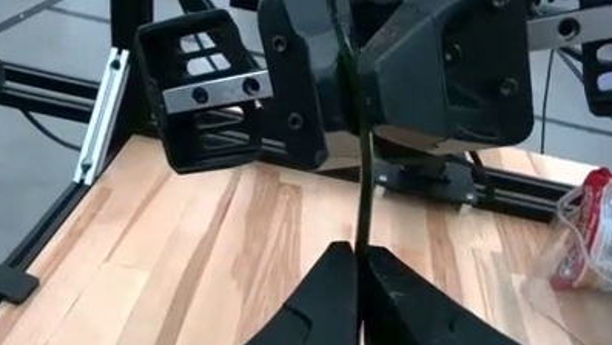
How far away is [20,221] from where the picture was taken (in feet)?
5.39

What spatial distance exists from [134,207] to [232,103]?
1.206ft

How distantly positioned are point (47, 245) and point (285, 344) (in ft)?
1.50

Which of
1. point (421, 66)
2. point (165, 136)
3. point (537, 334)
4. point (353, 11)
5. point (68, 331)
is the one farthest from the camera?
point (537, 334)

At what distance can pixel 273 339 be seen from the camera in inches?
2.52

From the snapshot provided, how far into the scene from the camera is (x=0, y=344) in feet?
1.21

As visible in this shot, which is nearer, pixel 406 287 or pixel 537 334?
pixel 406 287

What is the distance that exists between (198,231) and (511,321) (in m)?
0.32

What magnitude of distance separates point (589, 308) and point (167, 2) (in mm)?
567

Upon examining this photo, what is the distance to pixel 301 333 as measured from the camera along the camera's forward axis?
6.6 cm

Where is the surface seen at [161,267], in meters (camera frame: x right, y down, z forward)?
(-0.132, 0.087, 0.458)

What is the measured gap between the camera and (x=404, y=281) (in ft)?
0.28

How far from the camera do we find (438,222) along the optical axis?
1.929ft

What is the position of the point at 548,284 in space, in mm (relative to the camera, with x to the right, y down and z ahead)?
(259, 120, 527)

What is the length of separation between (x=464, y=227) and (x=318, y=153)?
1.550 ft

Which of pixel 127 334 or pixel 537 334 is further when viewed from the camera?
pixel 537 334

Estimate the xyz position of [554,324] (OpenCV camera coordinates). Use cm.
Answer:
(24.5, 15.0, 48.5)

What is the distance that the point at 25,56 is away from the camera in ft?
8.38

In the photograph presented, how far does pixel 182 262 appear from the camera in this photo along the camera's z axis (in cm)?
46.6

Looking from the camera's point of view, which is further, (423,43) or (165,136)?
(165,136)

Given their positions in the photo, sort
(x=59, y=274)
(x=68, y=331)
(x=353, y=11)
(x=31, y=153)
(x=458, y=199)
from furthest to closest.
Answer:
1. (x=31, y=153)
2. (x=458, y=199)
3. (x=59, y=274)
4. (x=68, y=331)
5. (x=353, y=11)

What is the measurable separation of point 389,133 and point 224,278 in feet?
1.25

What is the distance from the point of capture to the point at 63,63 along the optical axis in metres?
2.54
